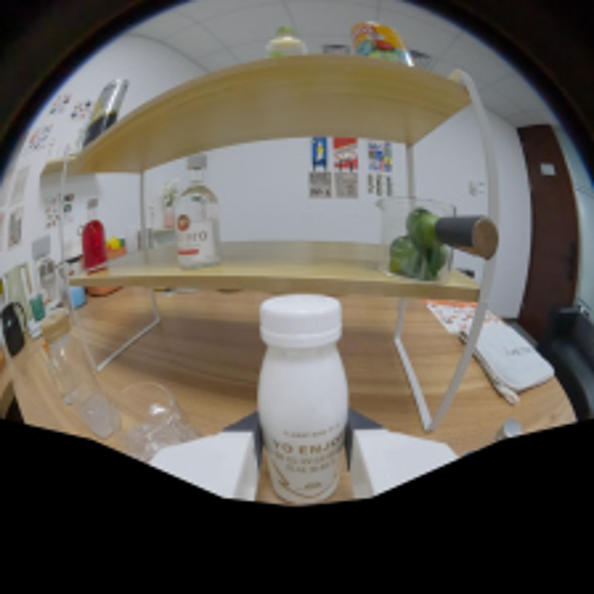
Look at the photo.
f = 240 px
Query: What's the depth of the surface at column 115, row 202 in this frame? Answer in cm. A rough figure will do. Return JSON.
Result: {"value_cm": 88}
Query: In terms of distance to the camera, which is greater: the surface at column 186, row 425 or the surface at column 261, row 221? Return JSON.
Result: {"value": "surface at column 261, row 221"}
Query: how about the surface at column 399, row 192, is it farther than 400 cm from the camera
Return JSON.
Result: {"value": false}
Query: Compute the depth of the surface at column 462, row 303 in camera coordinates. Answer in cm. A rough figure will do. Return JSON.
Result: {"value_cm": 51}
